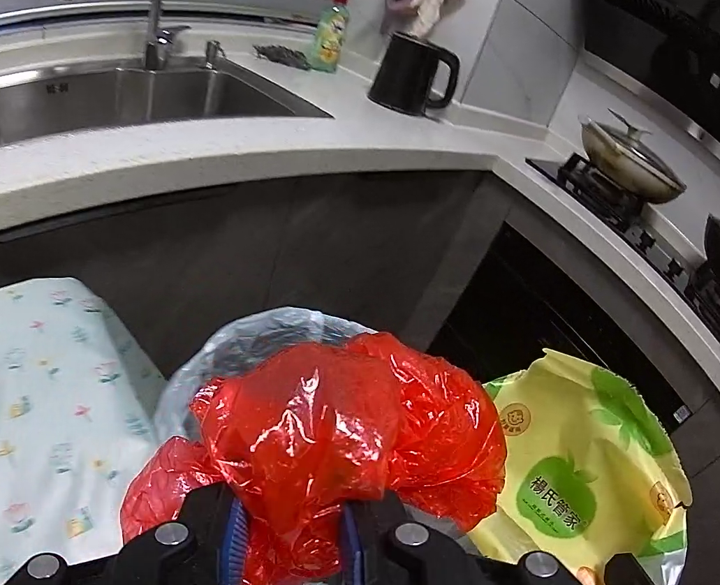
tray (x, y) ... no tray in this image
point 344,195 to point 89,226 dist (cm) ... 38.4
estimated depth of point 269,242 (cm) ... 61.7
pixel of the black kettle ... 412,72
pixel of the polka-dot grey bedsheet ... polka-dot grey bedsheet not found
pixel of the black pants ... black pants not found
